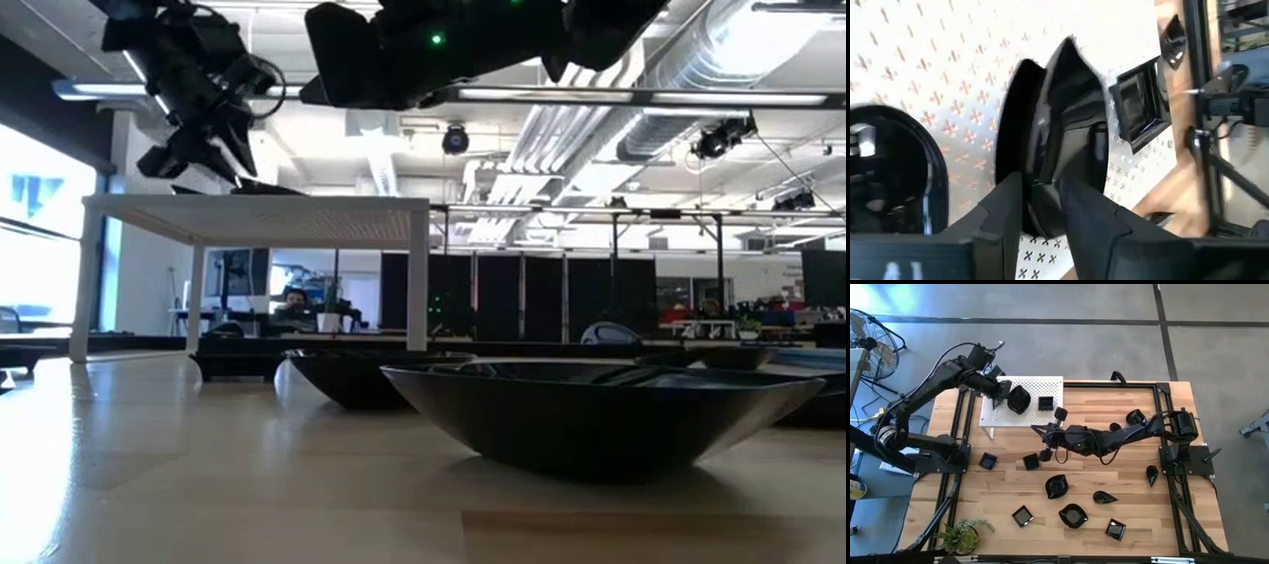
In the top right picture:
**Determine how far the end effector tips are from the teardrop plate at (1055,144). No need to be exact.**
3 centimetres

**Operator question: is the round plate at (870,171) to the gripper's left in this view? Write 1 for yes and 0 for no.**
1

